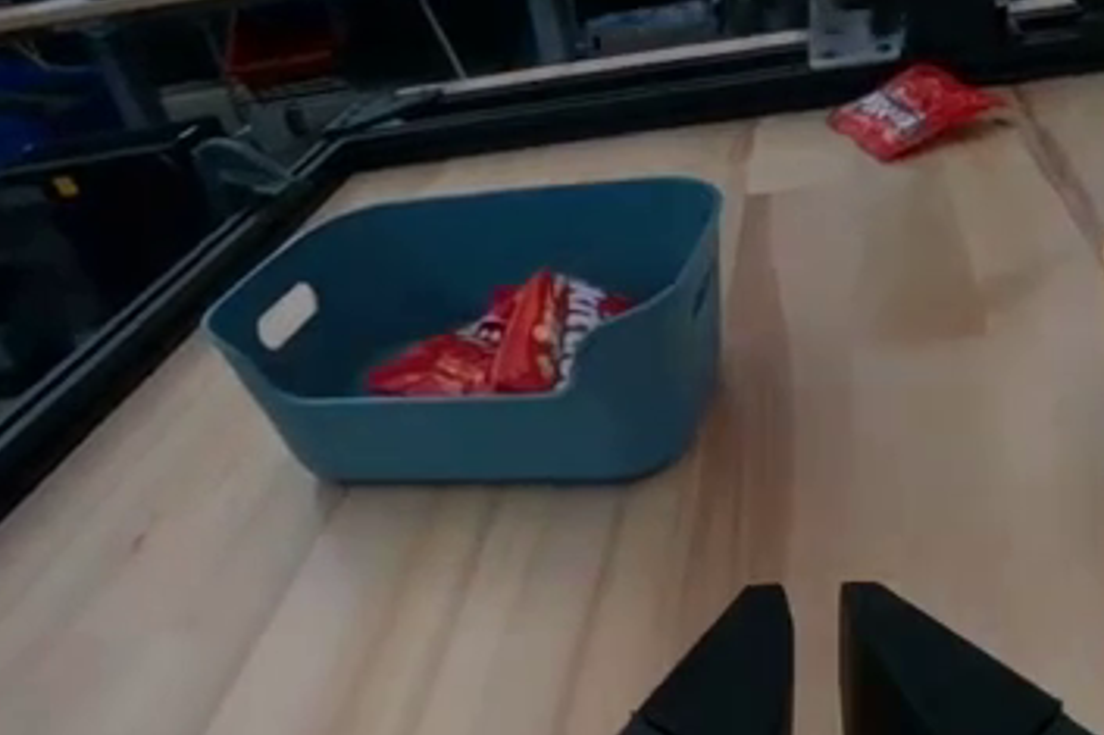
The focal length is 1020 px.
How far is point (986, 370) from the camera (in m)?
0.325
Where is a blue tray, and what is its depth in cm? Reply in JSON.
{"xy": [392, 273], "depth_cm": 37.7}
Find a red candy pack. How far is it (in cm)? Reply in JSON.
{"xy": [927, 101], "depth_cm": 49.9}
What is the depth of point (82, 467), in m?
0.370
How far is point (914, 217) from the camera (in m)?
0.427
